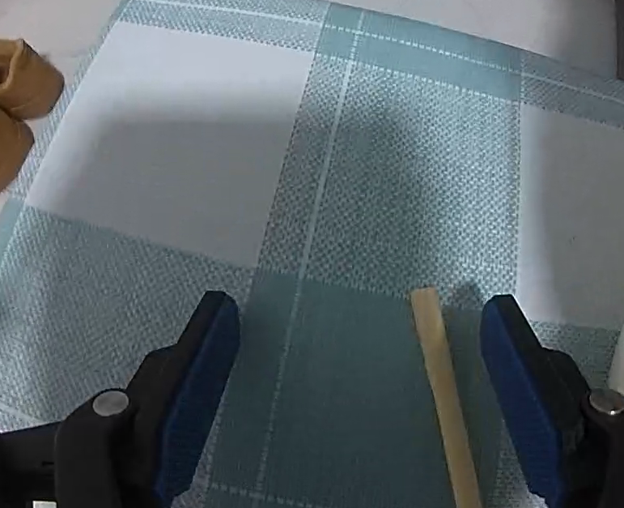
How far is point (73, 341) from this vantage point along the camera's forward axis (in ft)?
0.385

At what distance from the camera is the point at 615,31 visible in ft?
2.262

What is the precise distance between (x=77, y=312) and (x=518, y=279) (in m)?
0.117

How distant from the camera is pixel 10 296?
0.119m

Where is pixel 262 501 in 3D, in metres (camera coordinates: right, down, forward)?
(-0.013, 0.059, 0.108)

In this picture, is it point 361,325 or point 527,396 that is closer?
point 527,396

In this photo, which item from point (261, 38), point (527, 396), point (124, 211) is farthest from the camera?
point (261, 38)

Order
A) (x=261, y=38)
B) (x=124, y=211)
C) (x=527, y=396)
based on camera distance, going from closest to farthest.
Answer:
(x=527, y=396)
(x=124, y=211)
(x=261, y=38)

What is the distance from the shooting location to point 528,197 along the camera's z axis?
0.442 feet

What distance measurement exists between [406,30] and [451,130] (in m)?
0.041

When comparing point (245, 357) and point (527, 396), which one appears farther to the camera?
point (245, 357)

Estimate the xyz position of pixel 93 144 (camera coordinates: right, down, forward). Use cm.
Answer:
(-6.5, -3.0, 13.5)

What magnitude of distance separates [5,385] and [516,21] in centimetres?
81.4

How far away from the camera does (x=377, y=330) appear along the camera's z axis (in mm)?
122

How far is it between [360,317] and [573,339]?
59 mm

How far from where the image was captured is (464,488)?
108 millimetres

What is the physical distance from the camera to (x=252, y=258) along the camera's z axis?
12.7cm

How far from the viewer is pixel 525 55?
0.152m

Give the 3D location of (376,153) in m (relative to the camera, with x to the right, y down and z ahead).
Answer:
(0.018, -0.028, 0.137)

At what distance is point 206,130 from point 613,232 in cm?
12.6

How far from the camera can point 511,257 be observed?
0.129 m

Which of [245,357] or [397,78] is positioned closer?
[245,357]

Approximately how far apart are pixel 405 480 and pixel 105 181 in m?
0.110
